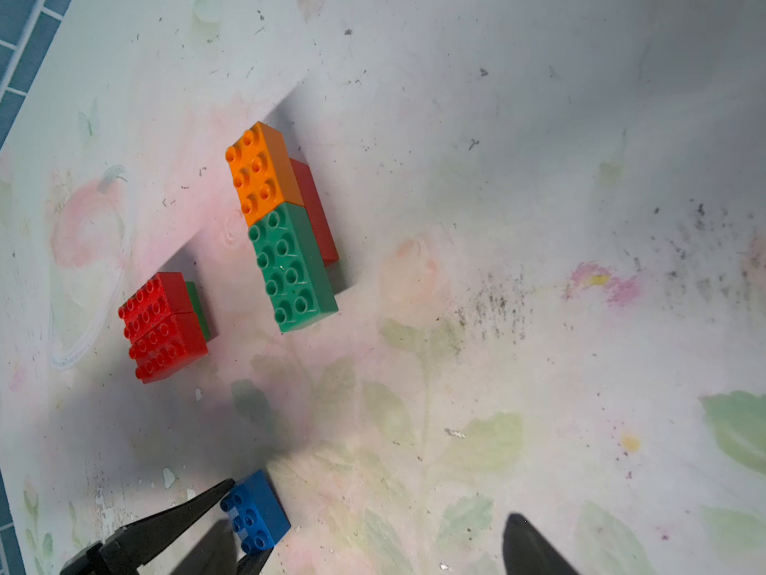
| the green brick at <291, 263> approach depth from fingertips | 14 centimeters |
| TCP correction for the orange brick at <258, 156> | 6 centimeters left, 7 centimeters up |
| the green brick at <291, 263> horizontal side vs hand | left |
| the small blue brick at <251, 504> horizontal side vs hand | left |
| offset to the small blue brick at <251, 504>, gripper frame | 8 centimeters left, 14 centimeters down, 12 centimeters forward |
